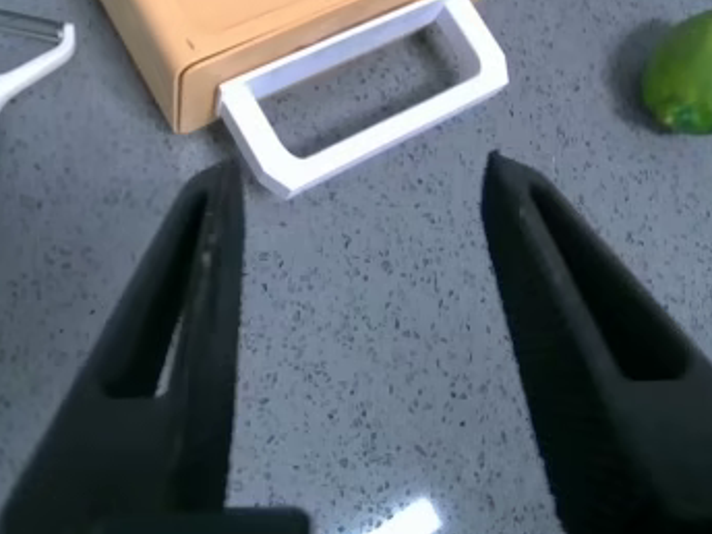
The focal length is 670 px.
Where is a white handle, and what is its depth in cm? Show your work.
Location: (286, 170)
Opposite edges: (341, 34), (388, 145)
Apparent span = sqrt((388 - 341)^2 + (145 - 34)^2) = 121 px
Real span: about 5.8 cm
Depth = focal length * real span / apparent span = 670 * 5.8 / 121 = 32.1 cm
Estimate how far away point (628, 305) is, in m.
0.09
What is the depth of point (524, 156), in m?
0.38
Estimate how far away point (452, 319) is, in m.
0.35
